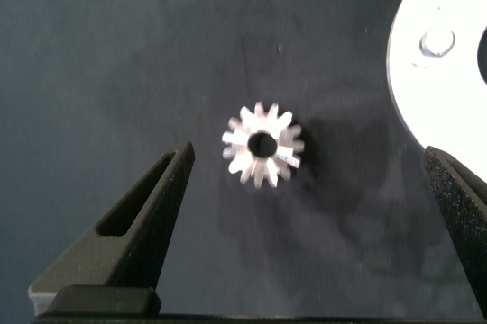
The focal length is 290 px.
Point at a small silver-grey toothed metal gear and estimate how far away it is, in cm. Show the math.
Position in the image: (262, 166)
Endpoints: (260, 102), (264, 177)
Size in the image = sqrt((264 - 260)**2 + (177 - 102)**2) = 75 px
True size ~ 3.8 cm
Depth = focal length * true size / size in the image = 290 * 3.8 / 75 = 14.7 cm
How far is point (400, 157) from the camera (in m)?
0.166
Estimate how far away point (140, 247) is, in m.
0.076
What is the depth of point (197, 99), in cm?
17.3
